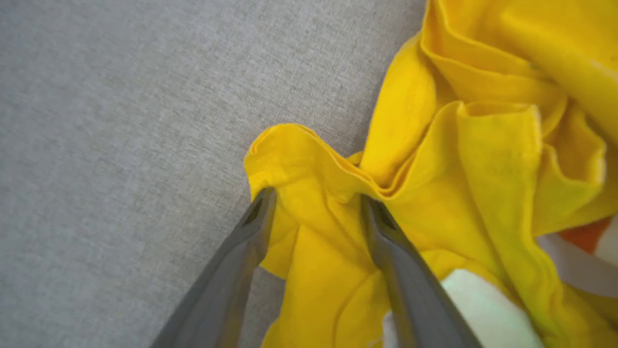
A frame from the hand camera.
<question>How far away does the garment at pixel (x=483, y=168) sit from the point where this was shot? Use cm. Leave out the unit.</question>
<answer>7.4</answer>
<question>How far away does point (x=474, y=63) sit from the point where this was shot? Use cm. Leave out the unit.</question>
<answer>8.4</answer>
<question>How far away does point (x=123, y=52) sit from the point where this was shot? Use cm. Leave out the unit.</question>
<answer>9.3</answer>
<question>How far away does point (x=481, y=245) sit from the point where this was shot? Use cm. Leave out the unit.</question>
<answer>8.7</answer>
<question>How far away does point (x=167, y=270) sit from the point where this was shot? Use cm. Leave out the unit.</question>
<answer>8.9</answer>
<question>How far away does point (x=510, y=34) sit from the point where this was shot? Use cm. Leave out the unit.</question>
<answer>7.9</answer>
